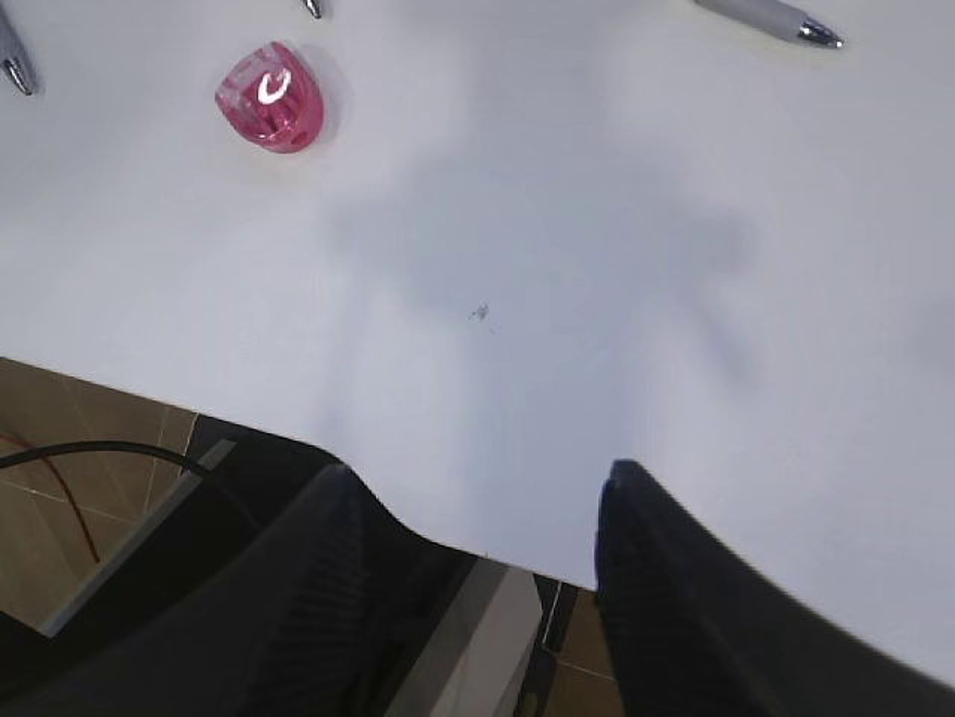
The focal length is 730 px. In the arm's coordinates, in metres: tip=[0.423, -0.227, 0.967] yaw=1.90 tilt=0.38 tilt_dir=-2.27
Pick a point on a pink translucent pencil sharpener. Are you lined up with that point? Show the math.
Pink translucent pencil sharpener: pixel (270, 97)
Going straight down, the gripper lands at: (555, 348)
Offset right in the picture ≈ -0.112 m
Offset up in the picture ≈ 0.101 m
Picture right, in the arm's axes = (cos(yaw), sin(yaw)) = (cos(1.90), sin(1.90)) = (-0.323, 0.946)
Picture up, in the arm's axes = (-sin(yaw), cos(yaw)) = (-0.946, -0.323)
Move = offset right * picture right + offset up * picture up = -0.112 * (-0.323, 0.946) + 0.101 * (-0.946, -0.323) = (-0.059, -0.139) m
Goal = tip + move = (0.423, -0.227) + (-0.059, -0.139) = (0.364, -0.366) m
Distance to move = sqrt((-0.059)^2 + (-0.139)^2) = 0.151 m
Lined up (within 0.02 m)? 0.151 >= 0.02, so no
